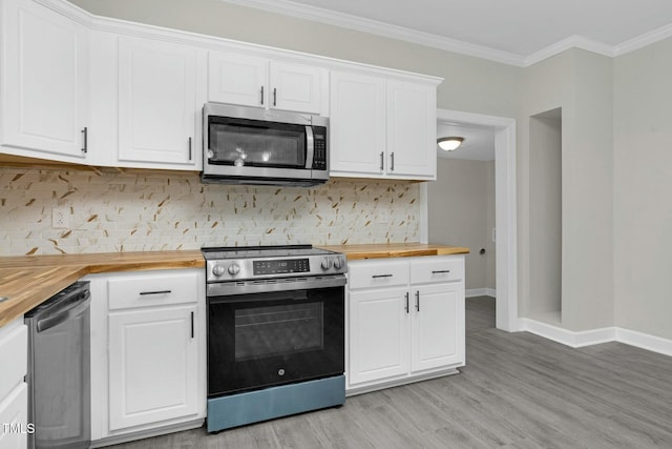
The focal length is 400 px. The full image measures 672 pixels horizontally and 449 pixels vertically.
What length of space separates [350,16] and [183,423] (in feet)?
10.0

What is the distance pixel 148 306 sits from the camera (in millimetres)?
2002

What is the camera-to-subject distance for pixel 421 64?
3520mm

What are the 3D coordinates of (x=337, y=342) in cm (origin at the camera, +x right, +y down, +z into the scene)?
(1, 70, 238)

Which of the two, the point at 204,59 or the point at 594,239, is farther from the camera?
the point at 594,239

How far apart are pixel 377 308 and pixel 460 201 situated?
409 centimetres

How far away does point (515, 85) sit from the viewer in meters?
4.02

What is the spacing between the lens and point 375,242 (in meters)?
3.29

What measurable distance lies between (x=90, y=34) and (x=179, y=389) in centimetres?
197

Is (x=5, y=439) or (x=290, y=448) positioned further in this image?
(x=290, y=448)

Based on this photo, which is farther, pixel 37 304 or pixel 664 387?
pixel 664 387

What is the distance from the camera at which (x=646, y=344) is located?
3.50 meters

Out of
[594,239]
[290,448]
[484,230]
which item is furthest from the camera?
[484,230]

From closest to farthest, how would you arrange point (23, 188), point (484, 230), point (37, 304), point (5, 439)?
point (5, 439)
point (37, 304)
point (23, 188)
point (484, 230)

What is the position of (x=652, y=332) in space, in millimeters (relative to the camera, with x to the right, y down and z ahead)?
(2773, 947, 3471)

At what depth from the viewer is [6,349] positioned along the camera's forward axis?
1102 millimetres

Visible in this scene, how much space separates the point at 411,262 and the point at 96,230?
6.60 feet

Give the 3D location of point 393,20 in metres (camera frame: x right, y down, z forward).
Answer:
(0.47, -1.67, 3.24)

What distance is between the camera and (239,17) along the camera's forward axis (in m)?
2.88

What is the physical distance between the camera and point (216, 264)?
2064 millimetres

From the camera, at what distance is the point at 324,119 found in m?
2.59

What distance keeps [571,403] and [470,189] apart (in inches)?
166

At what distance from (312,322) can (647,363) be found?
9.09 ft
